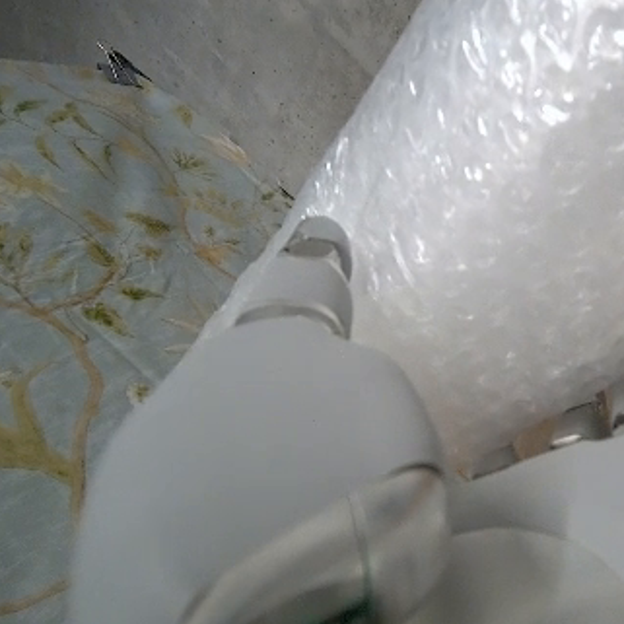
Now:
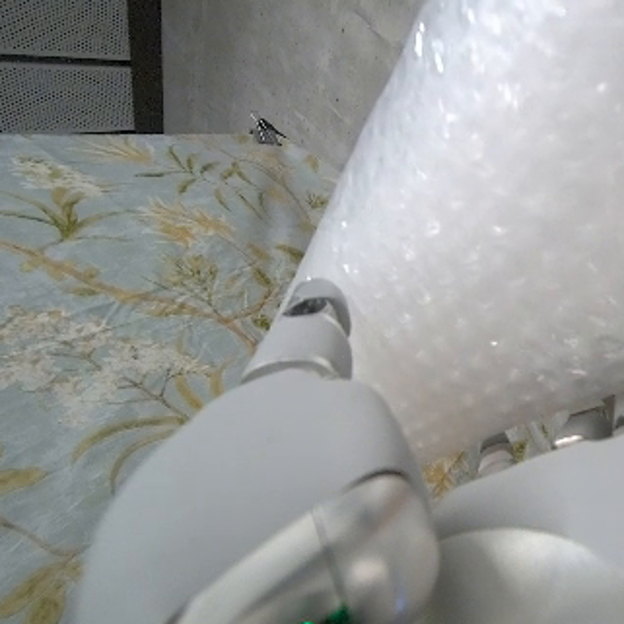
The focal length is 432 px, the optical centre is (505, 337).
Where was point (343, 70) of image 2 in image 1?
[226, 7]
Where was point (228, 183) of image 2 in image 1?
[58, 130]
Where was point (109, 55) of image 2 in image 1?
out of view
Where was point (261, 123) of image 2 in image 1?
[113, 57]
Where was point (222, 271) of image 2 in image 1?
[40, 245]
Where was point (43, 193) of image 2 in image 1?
out of view
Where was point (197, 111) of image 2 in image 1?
[29, 28]
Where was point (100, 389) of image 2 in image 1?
out of view
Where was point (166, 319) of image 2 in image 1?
out of view
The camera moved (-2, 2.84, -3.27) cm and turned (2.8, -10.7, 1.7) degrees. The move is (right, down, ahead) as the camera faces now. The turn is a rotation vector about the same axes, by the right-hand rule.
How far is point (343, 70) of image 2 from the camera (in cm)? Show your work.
In image 1: (226, 7)
Lens distortion: small, but non-square pixels can throw off triangulation
Depth: about 99.0 cm
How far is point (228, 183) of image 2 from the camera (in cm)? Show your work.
In image 1: (58, 130)
Lens distortion: small, but non-square pixels can throw off triangulation
Depth: about 68.2 cm
